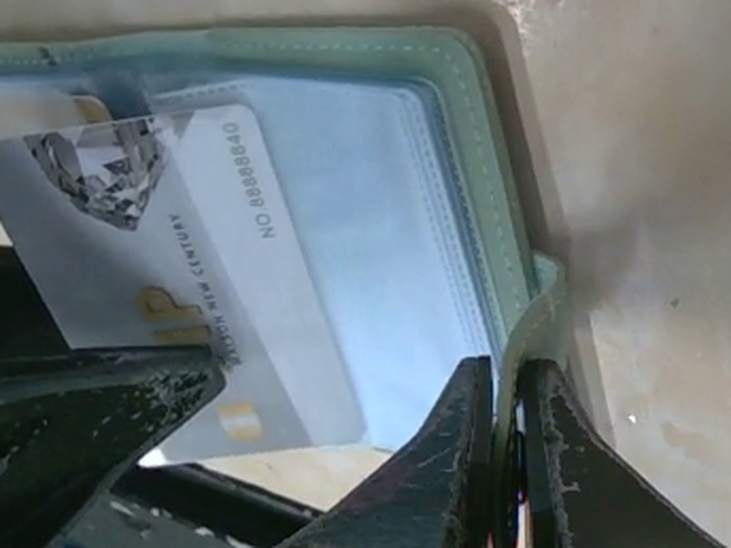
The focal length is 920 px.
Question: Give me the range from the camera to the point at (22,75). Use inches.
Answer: Around 8.0 in.

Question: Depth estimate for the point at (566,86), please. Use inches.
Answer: About 5.3 in from the camera.

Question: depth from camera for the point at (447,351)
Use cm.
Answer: Depth: 17.8 cm.

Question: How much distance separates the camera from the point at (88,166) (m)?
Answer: It's 0.180 m away.

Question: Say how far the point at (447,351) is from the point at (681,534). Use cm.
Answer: Roughly 10.2 cm in a straight line.

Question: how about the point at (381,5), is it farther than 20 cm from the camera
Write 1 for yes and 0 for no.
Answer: 0

